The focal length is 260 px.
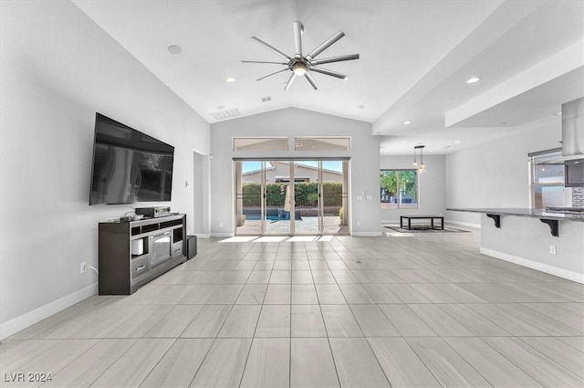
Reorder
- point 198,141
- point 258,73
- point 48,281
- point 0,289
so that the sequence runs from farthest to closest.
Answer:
point 198,141 → point 258,73 → point 48,281 → point 0,289

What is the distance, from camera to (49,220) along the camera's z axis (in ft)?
8.48

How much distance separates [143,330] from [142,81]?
12.4 ft

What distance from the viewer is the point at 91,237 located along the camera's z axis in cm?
310

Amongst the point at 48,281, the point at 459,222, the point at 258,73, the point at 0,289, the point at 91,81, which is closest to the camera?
the point at 0,289

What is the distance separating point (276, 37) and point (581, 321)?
15.9ft

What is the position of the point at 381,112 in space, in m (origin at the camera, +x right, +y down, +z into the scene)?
(2.35, -2.13, 6.79)

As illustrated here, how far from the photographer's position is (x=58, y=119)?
2.69 meters

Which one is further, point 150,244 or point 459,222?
point 459,222

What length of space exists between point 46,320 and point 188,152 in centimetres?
422

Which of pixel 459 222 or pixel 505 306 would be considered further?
pixel 459 222

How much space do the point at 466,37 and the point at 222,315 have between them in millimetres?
4482

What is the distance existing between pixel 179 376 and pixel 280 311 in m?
1.13

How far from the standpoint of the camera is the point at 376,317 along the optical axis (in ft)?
8.04

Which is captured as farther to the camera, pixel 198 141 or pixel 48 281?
pixel 198 141

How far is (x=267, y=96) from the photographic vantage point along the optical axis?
6.43 m

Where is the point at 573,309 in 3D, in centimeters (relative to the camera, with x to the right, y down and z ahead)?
(282, 115, 259)

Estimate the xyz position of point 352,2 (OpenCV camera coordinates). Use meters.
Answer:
(0.75, -2.36, 3.19)

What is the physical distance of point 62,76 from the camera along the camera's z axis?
2.74 metres

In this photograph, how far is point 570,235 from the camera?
354cm

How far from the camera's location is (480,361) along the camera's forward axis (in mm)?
1771

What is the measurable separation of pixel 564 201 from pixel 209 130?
9583 millimetres

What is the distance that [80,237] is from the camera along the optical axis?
2953 mm
